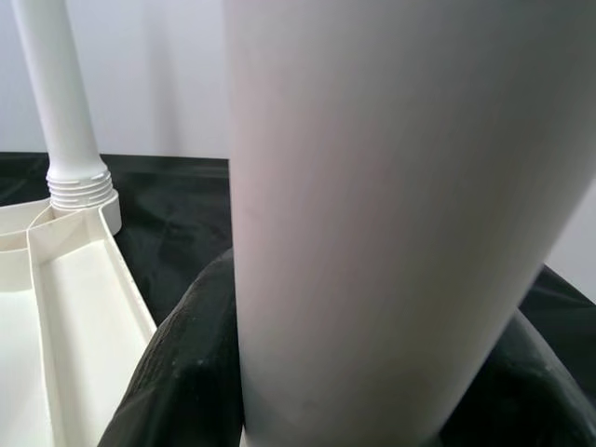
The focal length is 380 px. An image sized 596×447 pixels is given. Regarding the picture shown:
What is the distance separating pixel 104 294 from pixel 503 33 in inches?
10.41

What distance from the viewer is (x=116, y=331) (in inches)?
8.59

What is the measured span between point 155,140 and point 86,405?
406 millimetres

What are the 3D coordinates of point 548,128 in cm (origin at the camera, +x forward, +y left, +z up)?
(4.3, -2.9, 1.0)

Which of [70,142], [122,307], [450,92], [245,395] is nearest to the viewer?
[450,92]

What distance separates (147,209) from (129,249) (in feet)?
0.226

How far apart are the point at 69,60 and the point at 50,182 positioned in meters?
0.101

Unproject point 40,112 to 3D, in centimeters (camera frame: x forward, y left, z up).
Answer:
(31.0, 21.1, 8.3)

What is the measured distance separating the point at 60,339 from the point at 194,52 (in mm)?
382

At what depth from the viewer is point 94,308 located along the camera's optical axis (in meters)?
0.234

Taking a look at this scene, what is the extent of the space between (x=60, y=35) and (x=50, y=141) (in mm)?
84

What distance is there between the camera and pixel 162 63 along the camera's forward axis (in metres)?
0.481

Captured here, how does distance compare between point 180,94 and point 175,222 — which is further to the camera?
point 180,94

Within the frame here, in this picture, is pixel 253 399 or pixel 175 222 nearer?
pixel 253 399

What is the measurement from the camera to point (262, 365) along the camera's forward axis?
57mm

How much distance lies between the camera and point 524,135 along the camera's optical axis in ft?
0.141

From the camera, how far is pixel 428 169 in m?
0.046

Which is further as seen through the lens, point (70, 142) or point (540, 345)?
point (70, 142)

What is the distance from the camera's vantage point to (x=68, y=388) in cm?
18.7

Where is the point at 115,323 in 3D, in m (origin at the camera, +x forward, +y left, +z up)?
(0.223, 0.109, -0.066)

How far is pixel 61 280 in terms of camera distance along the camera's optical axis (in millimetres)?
258

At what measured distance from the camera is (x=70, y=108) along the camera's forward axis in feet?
1.005

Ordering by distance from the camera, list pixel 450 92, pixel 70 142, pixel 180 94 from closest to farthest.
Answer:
pixel 450 92, pixel 70 142, pixel 180 94
